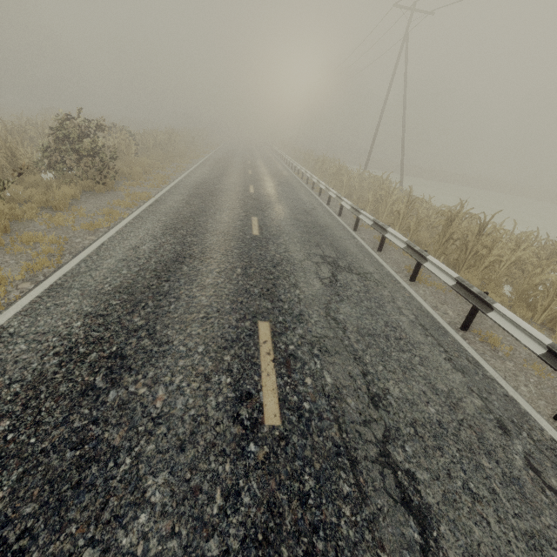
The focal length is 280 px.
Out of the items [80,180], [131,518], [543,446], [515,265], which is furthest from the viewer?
[80,180]

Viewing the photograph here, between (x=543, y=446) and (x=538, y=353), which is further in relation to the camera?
(x=538, y=353)

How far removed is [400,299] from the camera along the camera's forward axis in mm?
6035

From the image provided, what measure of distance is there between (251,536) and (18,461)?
2.03 metres

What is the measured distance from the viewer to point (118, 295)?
459 cm

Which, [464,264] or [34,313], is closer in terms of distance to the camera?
[34,313]

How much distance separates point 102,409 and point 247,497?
1.68m

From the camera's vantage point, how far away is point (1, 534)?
6.35 ft

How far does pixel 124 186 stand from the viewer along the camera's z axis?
11.7 m

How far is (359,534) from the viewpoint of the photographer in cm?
221

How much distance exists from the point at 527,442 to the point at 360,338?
2.24m

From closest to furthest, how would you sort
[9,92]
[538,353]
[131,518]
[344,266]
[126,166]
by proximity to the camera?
[131,518] → [538,353] → [344,266] → [126,166] → [9,92]

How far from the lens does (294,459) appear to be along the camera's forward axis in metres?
2.64

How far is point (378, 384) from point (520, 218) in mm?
31075

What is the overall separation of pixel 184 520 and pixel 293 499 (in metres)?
0.87

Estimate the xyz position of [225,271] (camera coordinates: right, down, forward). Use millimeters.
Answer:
(-1096, -154, 5797)

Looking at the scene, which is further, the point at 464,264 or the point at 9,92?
the point at 9,92

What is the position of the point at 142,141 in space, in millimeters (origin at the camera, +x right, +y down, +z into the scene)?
(-9376, -9436, 19172)

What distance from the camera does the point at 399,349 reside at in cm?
444

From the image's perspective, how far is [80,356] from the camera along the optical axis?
3.39 meters

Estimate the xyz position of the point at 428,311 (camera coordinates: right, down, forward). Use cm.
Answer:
(315, 68, 584)

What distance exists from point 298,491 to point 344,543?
47cm
